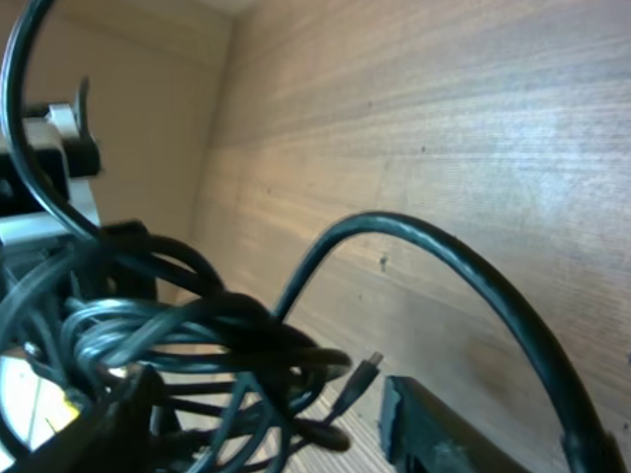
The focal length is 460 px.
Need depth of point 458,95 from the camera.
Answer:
The depth is 364 millimeters.
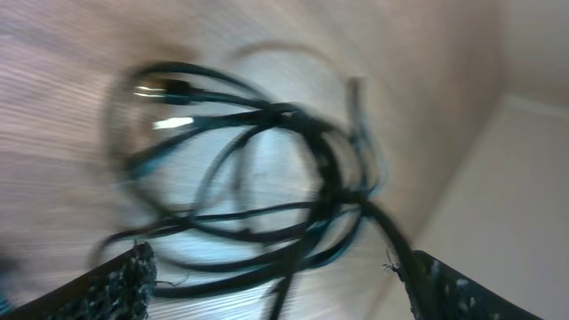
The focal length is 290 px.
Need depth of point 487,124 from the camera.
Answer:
The depth is 729 millimeters.
